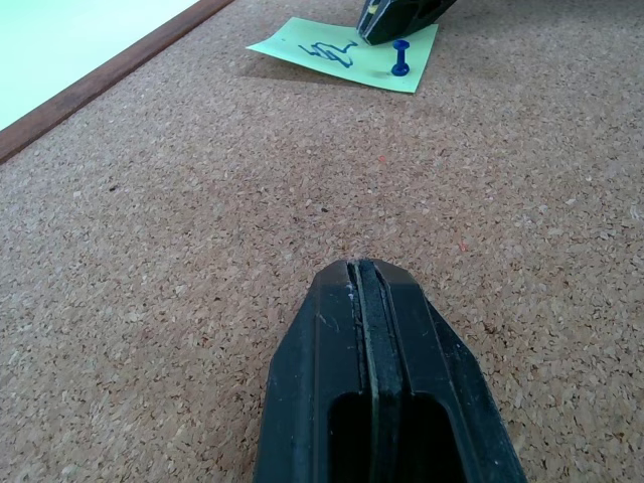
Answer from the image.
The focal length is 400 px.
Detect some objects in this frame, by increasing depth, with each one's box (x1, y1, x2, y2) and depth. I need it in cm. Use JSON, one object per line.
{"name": "blue push pin", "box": [391, 39, 410, 76], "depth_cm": 16.8}
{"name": "green sticky note", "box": [248, 17, 438, 93], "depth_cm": 18.5}

